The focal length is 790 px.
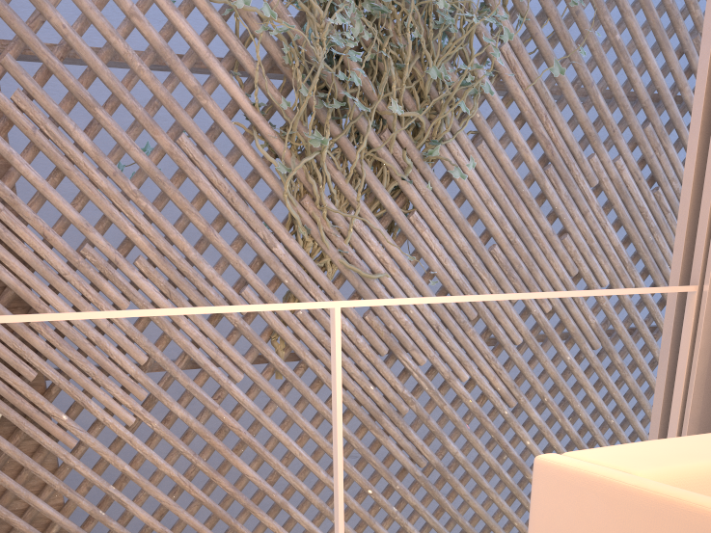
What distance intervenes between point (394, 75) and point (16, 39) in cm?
100

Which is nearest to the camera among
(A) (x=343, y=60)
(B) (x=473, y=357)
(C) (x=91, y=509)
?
(C) (x=91, y=509)

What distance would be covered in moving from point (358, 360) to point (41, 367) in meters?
0.99

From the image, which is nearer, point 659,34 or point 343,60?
point 343,60

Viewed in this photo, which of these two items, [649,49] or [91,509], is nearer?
[91,509]

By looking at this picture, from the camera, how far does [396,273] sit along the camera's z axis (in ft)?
9.08

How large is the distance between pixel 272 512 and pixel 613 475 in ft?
6.77

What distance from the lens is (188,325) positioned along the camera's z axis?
7.95 feet

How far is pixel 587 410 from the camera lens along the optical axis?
476 centimetres

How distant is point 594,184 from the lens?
316 cm

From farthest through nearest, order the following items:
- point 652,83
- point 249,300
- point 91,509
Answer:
point 652,83 → point 249,300 → point 91,509

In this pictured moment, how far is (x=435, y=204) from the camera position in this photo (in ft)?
9.31

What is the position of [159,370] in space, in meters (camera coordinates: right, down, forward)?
(-0.59, 0.29, 2.48)

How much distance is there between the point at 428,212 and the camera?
2.82 m

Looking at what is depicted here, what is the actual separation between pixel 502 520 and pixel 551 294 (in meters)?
3.66

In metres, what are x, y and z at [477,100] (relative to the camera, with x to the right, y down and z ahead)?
(0.36, -0.45, 2.85)

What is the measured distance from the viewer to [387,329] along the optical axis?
282cm

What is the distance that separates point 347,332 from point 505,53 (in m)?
0.96

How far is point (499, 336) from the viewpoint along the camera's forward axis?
297 cm

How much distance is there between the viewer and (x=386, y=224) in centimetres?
282

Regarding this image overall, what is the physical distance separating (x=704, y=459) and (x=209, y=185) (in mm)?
1933

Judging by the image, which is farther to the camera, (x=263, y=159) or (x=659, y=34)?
(x=659, y=34)

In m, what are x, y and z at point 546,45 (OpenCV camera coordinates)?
(0.59, -0.62, 3.04)
